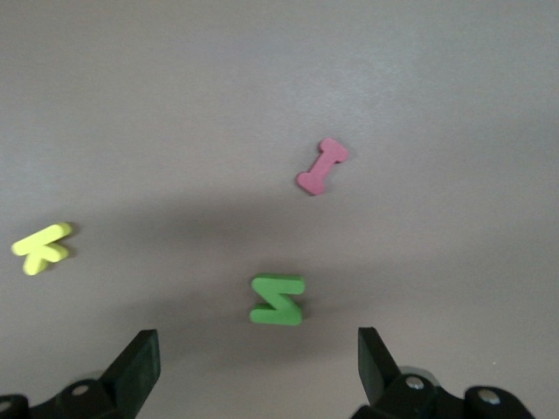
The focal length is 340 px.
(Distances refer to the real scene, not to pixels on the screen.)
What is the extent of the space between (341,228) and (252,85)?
98mm

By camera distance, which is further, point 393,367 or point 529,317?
point 529,317

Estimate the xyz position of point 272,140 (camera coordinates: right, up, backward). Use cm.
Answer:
(-0.5, 4.1, -19.8)

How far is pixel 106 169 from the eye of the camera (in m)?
0.20

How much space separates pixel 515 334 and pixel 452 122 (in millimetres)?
143

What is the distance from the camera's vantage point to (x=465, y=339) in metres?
0.22

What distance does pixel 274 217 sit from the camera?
20.5 centimetres

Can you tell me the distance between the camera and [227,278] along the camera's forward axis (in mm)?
211

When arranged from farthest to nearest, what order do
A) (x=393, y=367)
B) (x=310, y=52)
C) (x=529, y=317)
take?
(x=529, y=317)
(x=310, y=52)
(x=393, y=367)

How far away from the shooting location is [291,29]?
188 millimetres

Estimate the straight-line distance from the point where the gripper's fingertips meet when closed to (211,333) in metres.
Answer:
0.07

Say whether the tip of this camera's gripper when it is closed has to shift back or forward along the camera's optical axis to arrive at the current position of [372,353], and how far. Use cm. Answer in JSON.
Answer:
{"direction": "back", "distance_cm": 4.0}

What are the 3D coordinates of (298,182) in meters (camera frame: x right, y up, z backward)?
(0.010, 0.017, -0.201)

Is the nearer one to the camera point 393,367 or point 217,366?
point 393,367

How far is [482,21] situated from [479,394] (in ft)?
0.63

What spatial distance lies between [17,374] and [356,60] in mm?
292

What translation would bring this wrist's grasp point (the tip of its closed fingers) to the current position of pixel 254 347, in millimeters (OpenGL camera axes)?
(-6, -29, -54)

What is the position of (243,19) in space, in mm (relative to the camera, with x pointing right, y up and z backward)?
(-21, 107, -187)

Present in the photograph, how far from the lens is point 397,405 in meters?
0.09

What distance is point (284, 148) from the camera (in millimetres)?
199

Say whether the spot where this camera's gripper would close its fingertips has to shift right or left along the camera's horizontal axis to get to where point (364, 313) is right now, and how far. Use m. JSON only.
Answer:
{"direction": "right", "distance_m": 0.064}

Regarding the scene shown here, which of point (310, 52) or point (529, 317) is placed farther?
point (529, 317)

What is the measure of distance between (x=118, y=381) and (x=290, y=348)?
12.5 centimetres

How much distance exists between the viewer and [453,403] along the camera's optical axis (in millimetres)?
101

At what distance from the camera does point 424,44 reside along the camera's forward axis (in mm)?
189

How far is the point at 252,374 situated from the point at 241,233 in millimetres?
95

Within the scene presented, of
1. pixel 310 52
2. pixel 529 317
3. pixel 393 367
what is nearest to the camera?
pixel 393 367
